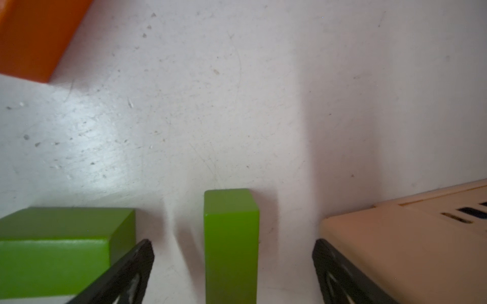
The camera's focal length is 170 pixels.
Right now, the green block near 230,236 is 0.9cm from the gripper tips.
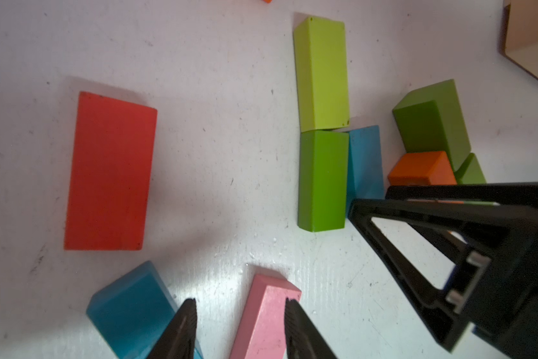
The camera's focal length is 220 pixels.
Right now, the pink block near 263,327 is 4.3cm from the gripper tips.
